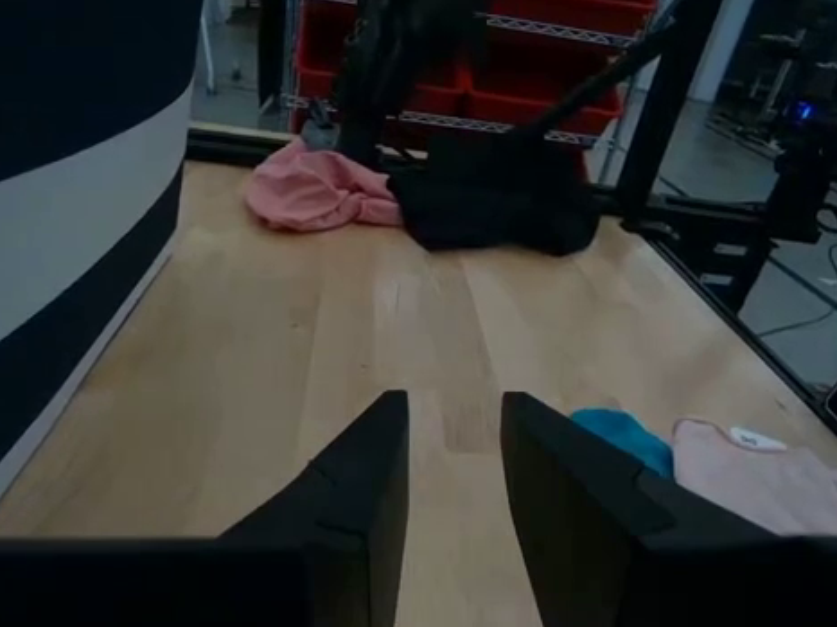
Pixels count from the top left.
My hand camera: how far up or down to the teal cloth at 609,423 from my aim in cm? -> Offset is 12.4cm down.
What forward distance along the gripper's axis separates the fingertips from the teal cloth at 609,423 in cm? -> 21.2cm from the fingertips.
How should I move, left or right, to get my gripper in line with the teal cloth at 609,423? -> right
